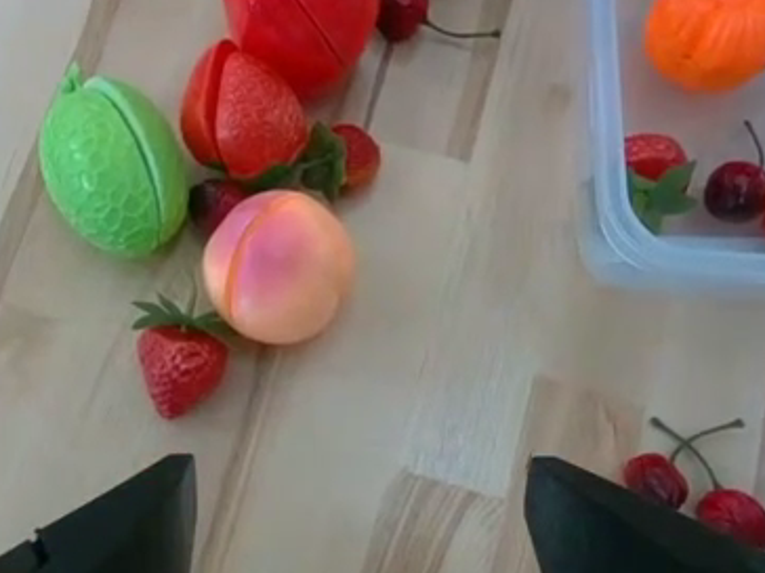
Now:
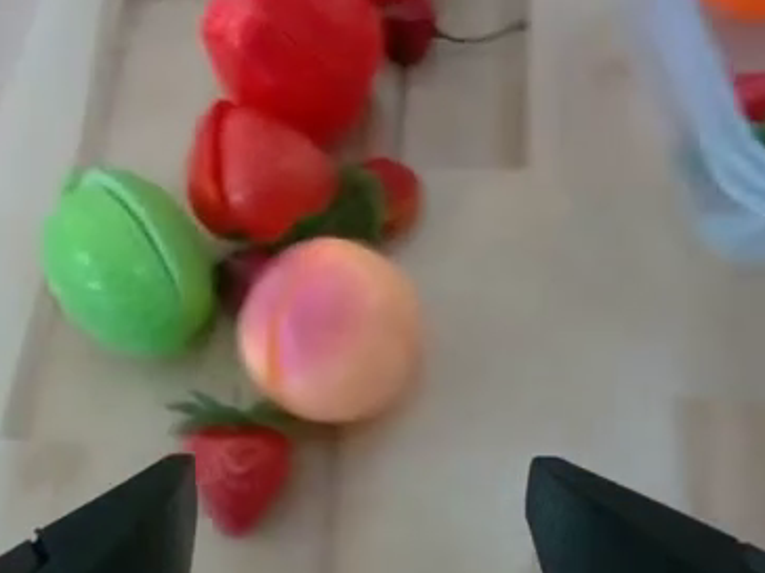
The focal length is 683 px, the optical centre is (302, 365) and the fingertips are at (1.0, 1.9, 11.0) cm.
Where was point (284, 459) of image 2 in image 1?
[221, 364]
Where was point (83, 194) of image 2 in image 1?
[84, 95]
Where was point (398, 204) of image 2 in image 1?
[356, 170]
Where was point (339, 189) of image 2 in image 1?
[310, 146]
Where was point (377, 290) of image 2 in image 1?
[325, 244]
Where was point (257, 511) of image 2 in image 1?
[191, 402]
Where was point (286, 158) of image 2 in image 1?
[272, 111]
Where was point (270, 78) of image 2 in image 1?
[273, 32]
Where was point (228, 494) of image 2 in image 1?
[170, 385]
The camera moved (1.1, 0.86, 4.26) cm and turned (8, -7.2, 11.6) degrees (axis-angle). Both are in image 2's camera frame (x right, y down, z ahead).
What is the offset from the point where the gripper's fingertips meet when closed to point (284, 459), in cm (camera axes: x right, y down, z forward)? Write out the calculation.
In image 1: (221, 364)
Lens distortion: small
Corrected for the turn = (221, 364) rotated by (-8, 7.2, -11.6) degrees = (317, 467)
Shift in x = 317 - 284 = 33 px
Pixels from centre = 317 - 302 = 15 px
Depth = (focal length × move right - pixels from centre × move ahead) / shift = (683 × 1.1 - 15 × 4.26) / 33 = (751.3 - 63.9) / 33 = 687.4 / 33 = 20.8 cm
Right of the camera = (x - centre x) × depth / focal length = (284 - 302) × 20.8 / 683 = -0.5 cm
Down from the camera = (y - centre y) × depth / focal length = (459 - 365) × 20.8 / 683 = 2.9 cm
Offset = (right, down, depth) - fingertips = (-0.5, 2.9, 20.8) - (1.0, 1.9, 11.0) = (-1.5, 1.0, 9.8) cm
Between the fingers? no
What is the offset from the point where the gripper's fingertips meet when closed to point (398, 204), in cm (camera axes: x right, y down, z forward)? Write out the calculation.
In image 1: (356, 170)
Lens distortion: small
Corrected for the turn = (356, 170) rotated by (-8, 7.2, -11.6) degrees = (410, 252)
Shift in y = 252 - 204 = 48 px
Pixels from centre = 252 - 365 = -113 px
Depth = (focal length × move down - pixels from centre × move ahead) / shift = (683 × 0.86 - (-113) × 4.26) / 48 = (587.38 - (-481.38)) / 48 = 1068.76 / 48 = 22.3 cm
Right of the camera = (x - centre x) × depth / focal length = (398 - 302) × 22.3 / 683 = 3.1 cm
Down from the camera = (y - centre y) × depth / focal length = (204 - 365) × 22.3 / 683 = -5.3 cm
Offset = (right, down, depth) - fingertips = (3.1, -5.3, 22.3) - (1.0, 1.9, 11.0) = (2.1, -7.2, 11.3) cm
Between the fingers? no
